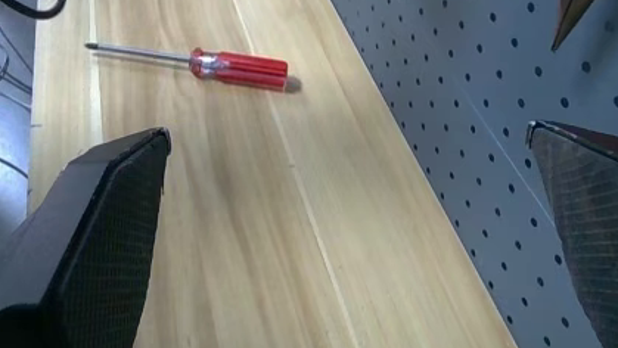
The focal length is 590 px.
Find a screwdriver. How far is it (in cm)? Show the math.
Position in the image: (241, 70)
Edges: (85, 46), (287, 76)
Span in the image = sqrt((287 - 85)^2 + (76 - 46)^2) = 204 px
Real span: about 18.2 cm
Depth = focal length * real span / span in the image = 590 * 18.2 / 204 = 52.6 cm
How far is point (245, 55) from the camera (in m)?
0.534
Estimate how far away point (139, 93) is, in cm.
49.0
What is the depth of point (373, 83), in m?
0.521
